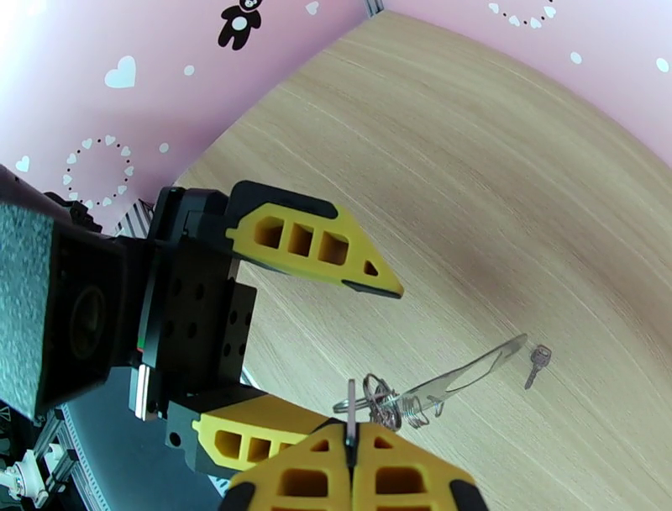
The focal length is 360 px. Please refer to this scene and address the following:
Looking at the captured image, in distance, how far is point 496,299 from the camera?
39.9 centimetres

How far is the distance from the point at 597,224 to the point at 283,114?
569 mm

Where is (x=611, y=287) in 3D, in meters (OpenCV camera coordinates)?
(0.340, 0.030, 0.354)

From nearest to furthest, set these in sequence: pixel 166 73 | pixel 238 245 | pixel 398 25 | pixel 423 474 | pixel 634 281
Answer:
pixel 423 474, pixel 238 245, pixel 634 281, pixel 166 73, pixel 398 25

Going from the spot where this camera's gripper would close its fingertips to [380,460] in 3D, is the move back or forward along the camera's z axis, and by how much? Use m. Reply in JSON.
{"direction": "back", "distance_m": 0.020}

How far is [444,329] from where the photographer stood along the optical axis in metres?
0.41

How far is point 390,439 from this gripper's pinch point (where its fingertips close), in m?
0.01

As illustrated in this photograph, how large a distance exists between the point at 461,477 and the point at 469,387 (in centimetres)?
34.7

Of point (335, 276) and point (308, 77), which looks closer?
point (335, 276)

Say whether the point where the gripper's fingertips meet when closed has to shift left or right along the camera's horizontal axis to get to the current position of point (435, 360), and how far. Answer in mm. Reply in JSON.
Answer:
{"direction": "right", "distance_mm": 101}

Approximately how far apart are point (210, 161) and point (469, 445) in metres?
0.65

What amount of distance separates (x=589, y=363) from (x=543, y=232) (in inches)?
7.13

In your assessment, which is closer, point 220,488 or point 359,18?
point 220,488

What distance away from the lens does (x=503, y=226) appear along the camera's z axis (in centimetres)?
42.7

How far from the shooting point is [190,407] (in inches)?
4.51

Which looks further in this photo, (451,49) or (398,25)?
(398,25)

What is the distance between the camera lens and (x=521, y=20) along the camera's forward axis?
43.9 centimetres

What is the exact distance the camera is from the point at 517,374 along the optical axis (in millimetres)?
361

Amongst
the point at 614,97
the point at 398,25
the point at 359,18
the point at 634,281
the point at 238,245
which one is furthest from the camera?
the point at 359,18

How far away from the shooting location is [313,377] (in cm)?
43.0

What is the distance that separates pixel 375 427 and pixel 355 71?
0.68 m

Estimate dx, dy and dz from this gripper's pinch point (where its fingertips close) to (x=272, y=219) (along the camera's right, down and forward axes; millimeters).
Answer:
(-27, -64, 27)

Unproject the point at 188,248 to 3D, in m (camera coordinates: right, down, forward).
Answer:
(-0.060, -0.006, 0.124)

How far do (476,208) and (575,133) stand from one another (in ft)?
0.76

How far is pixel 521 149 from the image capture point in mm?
457

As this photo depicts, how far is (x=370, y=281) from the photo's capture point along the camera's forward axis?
4.64 inches

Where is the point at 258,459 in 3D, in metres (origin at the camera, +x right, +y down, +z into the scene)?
(-0.033, 0.071, 0.111)
